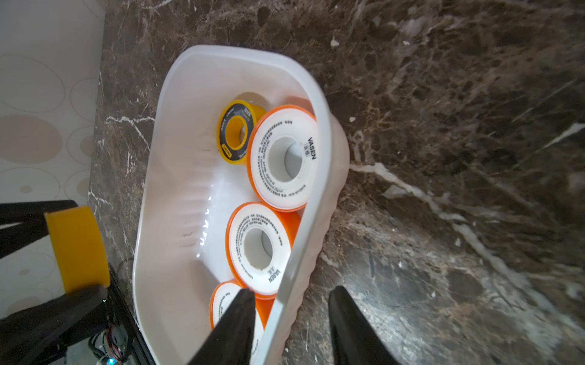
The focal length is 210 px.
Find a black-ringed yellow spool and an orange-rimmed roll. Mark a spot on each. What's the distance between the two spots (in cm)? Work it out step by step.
Black-ringed yellow spool: at (242, 114), depth ≈ 17.9 cm
Orange-rimmed roll: at (283, 145), depth ≈ 15.8 cm
Offset across the image ≈ 4.6 cm
Depth offset = 17.9 - 15.8 = 2.1 cm
Straight-line distance = √(offset across the image² + depth offset²) = √(4.6² + 2.1²) = 5.1 cm
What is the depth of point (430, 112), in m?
0.12
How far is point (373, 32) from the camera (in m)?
0.14
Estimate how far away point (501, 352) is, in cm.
10.7
